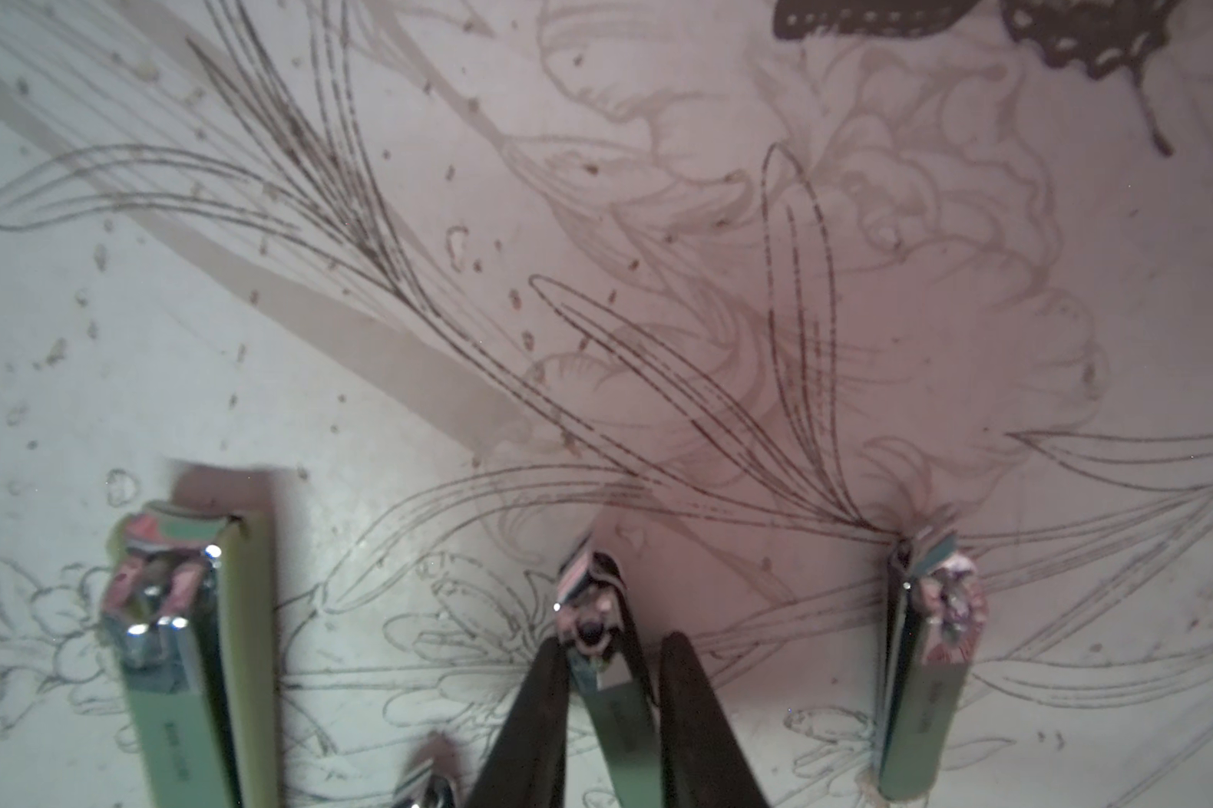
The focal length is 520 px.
**Could you tell me how long the shiny metal nail clipper located at 937,598 is in the real world? Measure in centimetres. Number only.**
5.3

